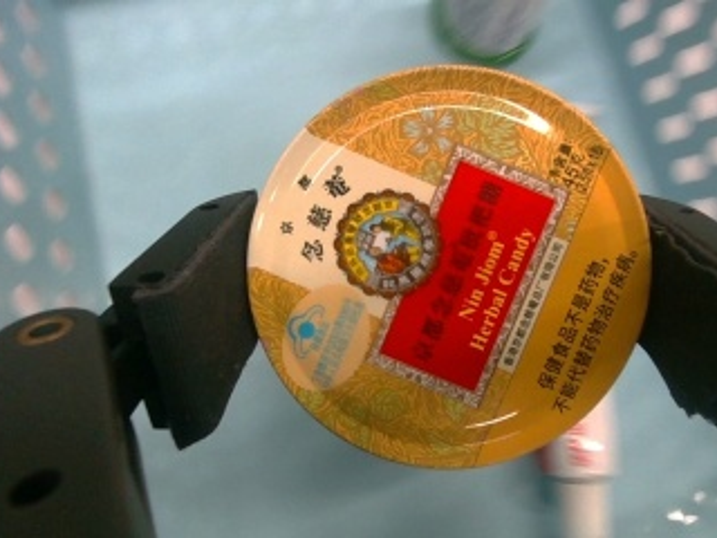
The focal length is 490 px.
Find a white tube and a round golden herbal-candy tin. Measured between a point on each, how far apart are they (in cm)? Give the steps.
White tube: pixel (576, 458), depth ≈ 13.8 cm
Round golden herbal-candy tin: pixel (449, 261), depth ≈ 7.7 cm
Offset in the image plane ≈ 6.9 cm
Depth offset = 13.8 - 7.7 = 6.1 cm
Straight-line distance = √(offset in the image plane² + depth offset²) = √(6.9² + 6.1²) = 9.2 cm
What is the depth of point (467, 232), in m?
0.077
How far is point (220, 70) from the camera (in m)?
0.170
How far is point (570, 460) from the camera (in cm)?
13.8
